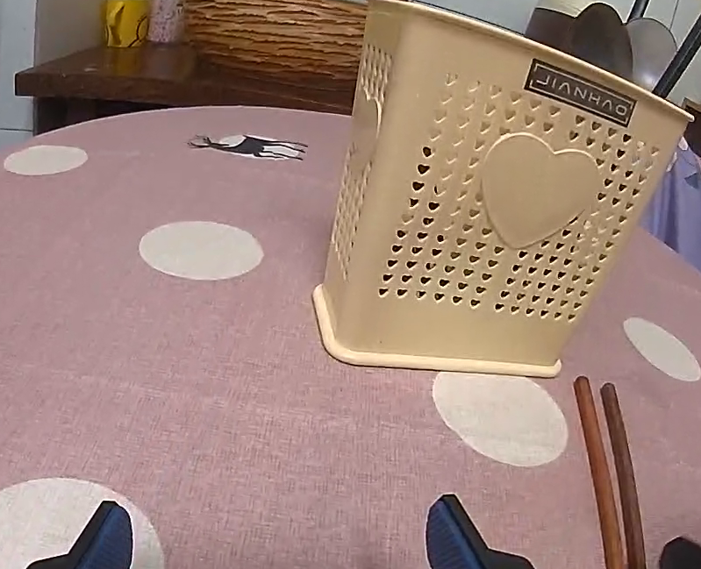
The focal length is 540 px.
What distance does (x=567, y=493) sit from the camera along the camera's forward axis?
0.669 ft

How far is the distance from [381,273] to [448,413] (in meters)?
0.068

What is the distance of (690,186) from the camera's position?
69.9 cm

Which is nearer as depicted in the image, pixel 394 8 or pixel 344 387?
pixel 394 8

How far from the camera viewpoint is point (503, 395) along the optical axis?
249 mm

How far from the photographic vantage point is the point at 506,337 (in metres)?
0.253

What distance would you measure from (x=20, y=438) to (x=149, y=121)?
1.331 ft

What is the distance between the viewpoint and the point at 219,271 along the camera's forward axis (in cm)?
28.4

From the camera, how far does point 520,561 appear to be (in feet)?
0.281

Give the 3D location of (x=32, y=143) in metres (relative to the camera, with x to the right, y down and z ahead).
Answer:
(-0.271, -0.135, 0.402)

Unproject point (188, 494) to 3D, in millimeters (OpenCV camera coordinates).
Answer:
(-53, 69, 163)

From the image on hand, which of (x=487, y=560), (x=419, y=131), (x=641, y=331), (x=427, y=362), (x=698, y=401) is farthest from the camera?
(x=641, y=331)

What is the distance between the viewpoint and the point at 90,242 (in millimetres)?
281

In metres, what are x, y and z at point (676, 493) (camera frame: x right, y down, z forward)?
(0.167, 0.095, 0.219)

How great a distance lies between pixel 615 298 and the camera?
38.6 centimetres

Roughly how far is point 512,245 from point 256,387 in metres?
0.122

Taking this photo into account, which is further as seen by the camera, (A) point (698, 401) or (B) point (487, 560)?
(A) point (698, 401)

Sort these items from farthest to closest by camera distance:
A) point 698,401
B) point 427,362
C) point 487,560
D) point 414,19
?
point 698,401
point 427,362
point 414,19
point 487,560

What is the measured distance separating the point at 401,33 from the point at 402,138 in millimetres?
38

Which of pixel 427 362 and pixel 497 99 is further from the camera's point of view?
pixel 427 362

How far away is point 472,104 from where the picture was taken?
0.599 ft

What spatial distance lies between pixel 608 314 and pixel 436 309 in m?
0.193

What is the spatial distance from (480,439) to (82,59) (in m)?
0.856
